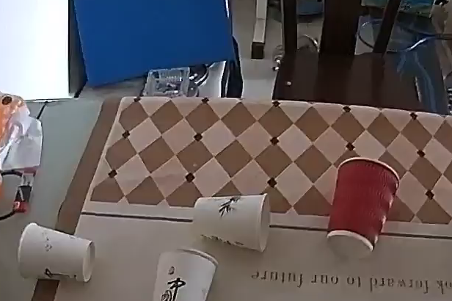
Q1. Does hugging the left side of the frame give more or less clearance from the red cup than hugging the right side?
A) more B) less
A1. A

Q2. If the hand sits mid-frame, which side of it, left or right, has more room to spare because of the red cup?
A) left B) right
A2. A

